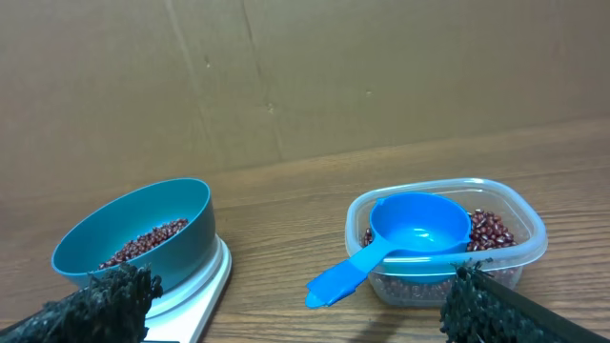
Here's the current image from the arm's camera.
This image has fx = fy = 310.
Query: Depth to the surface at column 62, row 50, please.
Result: 62.2 cm
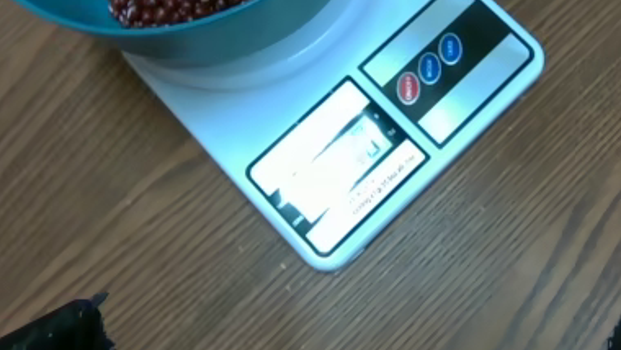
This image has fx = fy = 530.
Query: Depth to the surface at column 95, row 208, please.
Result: 28.4 cm
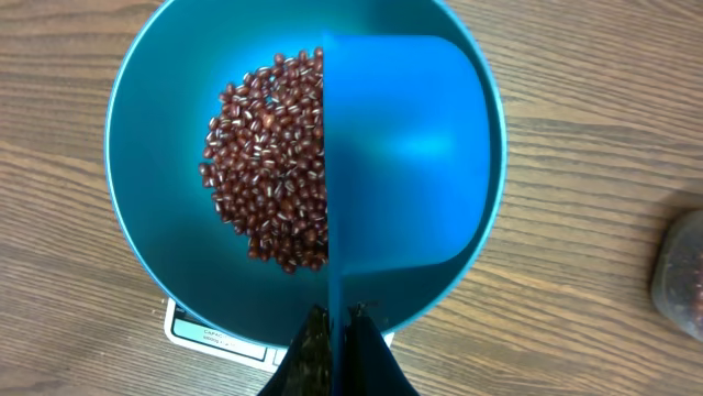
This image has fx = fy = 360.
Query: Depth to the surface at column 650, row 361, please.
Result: 25.6 cm
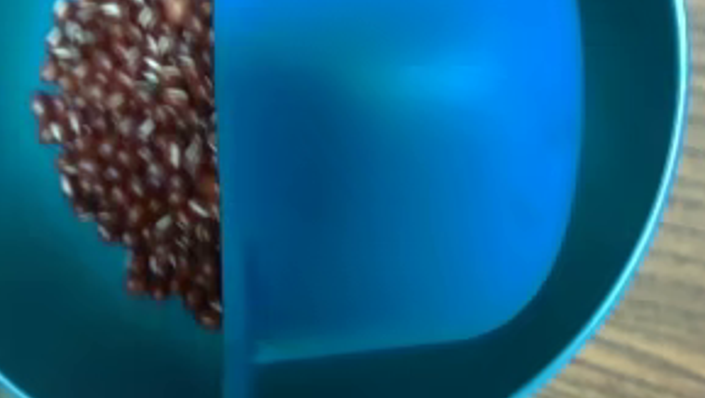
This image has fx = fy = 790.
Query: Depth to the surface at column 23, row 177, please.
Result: 19.8 cm
